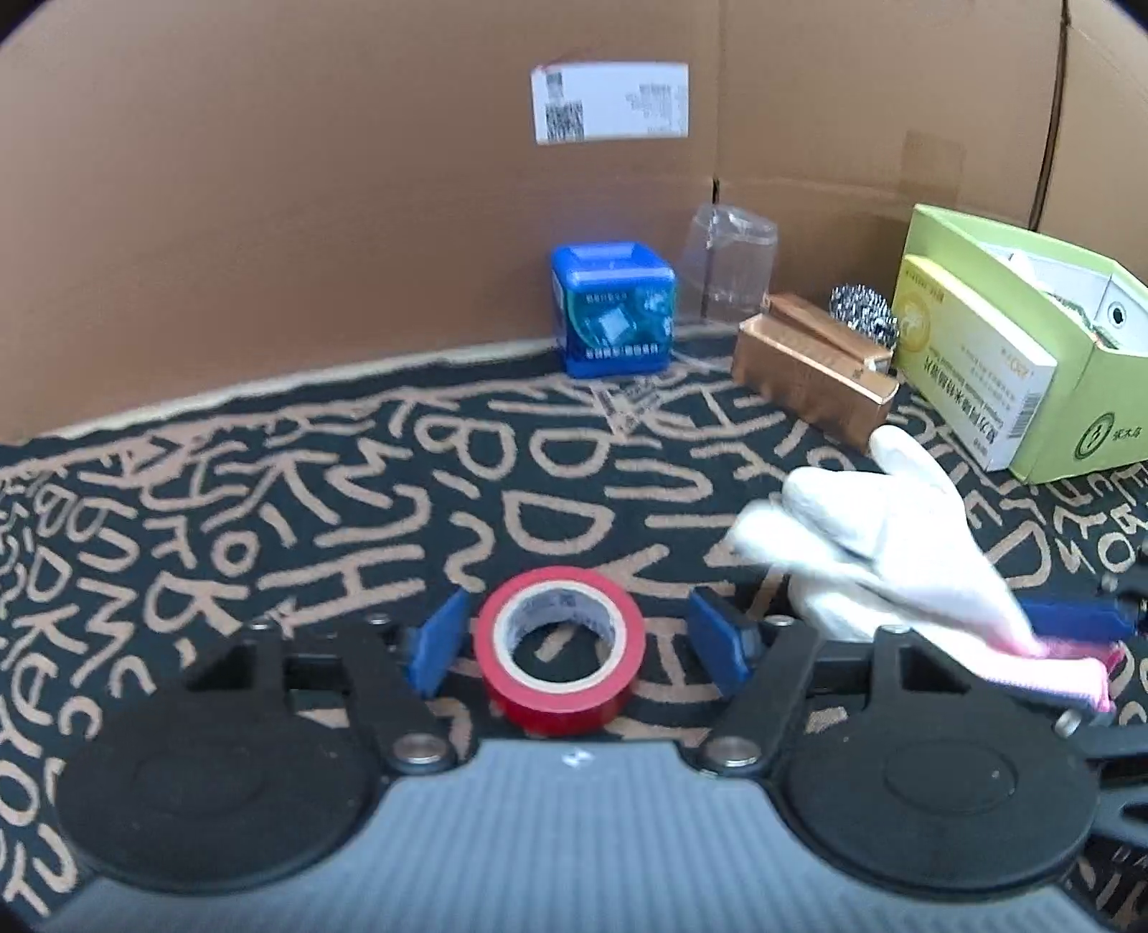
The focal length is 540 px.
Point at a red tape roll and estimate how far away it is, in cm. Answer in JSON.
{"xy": [532, 601], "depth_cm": 14.8}
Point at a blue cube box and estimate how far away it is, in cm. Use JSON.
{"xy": [611, 289], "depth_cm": 23.7}
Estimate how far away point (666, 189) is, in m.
0.255
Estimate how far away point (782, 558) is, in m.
0.140
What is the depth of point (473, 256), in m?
0.259
